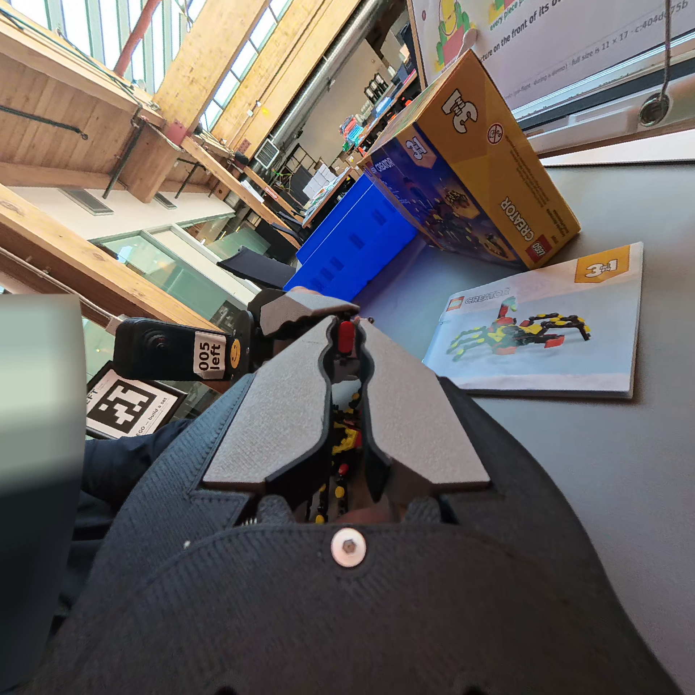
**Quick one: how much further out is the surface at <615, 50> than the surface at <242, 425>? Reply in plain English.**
By about 7.0 centimetres.

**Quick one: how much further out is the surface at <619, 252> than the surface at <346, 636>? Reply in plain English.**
By about 13.7 centimetres.

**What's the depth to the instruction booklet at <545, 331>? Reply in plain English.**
18.5 centimetres from the camera.

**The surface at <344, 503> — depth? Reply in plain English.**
Maybe 21.8 centimetres.

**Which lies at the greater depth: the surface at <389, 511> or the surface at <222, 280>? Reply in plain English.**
The surface at <222, 280> is the more distant one.

